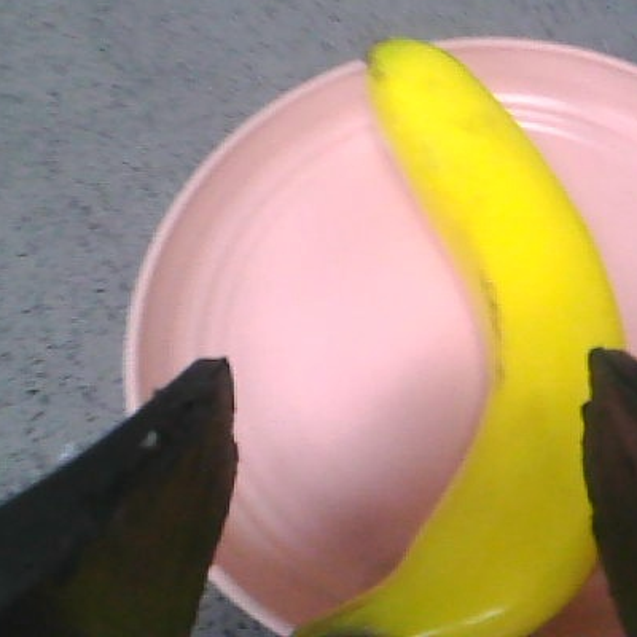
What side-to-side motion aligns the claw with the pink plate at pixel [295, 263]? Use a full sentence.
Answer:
I need to move sideways to line up with the pink plate, and the move is 3.3 cm to the left.
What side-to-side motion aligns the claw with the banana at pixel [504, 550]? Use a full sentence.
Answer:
I need to move sideways to line up with the banana at pixel [504, 550], and the move is 2.2 cm to the right.
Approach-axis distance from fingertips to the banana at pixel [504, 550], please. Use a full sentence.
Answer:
Counting only the direction the gripper points, the banana at pixel [504, 550] is ahead of the jaw tips by 3.5 cm.
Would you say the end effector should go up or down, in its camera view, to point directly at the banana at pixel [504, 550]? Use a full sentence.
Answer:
In the camera picture, the vertical way to aim at the banana at pixel [504, 550] is down.
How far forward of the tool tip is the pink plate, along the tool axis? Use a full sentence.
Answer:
In the pointing direction, the distance still to close between the jaws and the pink plate is 13.9 cm.
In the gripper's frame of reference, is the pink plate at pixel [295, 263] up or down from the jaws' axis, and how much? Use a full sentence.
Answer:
The gripper's vertical error to the pink plate at pixel [295, 263], expressed in its own frame, is 3.1 cm down.
